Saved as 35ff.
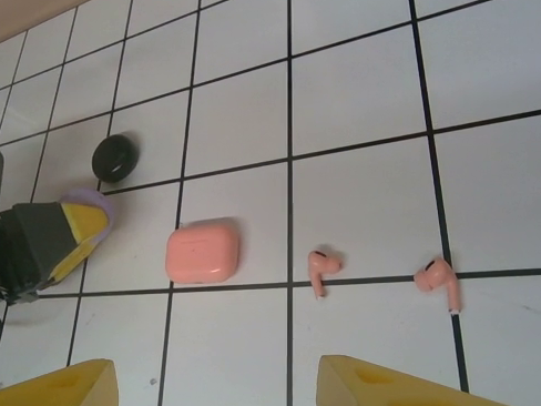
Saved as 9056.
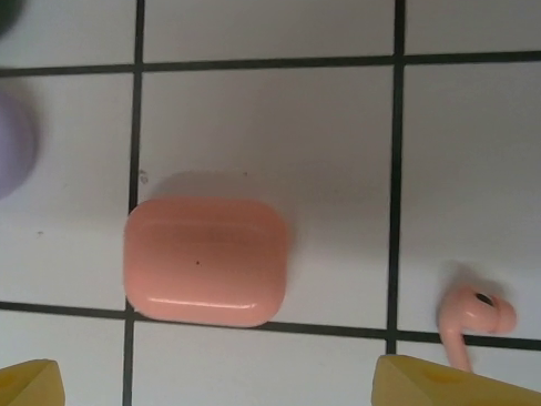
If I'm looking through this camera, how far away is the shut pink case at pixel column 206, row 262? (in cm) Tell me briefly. Roughly 15.0 cm.
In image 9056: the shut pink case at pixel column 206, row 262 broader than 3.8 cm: Yes.
